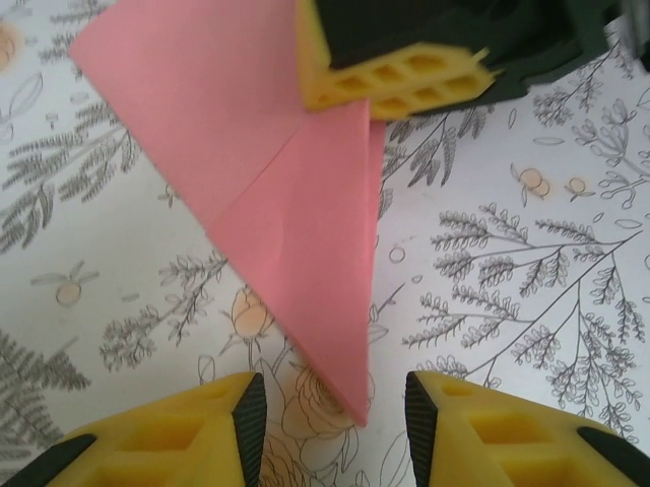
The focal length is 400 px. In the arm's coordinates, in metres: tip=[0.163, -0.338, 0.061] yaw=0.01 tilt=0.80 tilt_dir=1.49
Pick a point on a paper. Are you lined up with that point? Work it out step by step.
Paper: pixel (297, 233)
Where the gripper would land if it went straight down: (324, 387)
Gap right in the image ~ -0.009 m
Gap up in the image ~ 0.053 m
Image right, in the arm's axes = (cos(yaw), sin(yaw)) = (cos(0.01), sin(0.01)) = (1.000, 0.010)
Image up, in the arm's axes = (-sin(yaw), cos(yaw)) = (-0.010, 1.000)
Move = gap right * image right + gap up * image up = -0.009 * (1.000, 0.010) + 0.053 * (-0.010, 1.000) = (-0.010, 0.053) m
Target = tip + move = (0.163, -0.338) + (-0.010, 0.053) = (0.153, -0.285) m
Distance to move = sqrt((-0.010)**2 + 0.053**2) = 0.054 m
Lined up (within 0.02 m)? 0.054 >= 0.02, so no
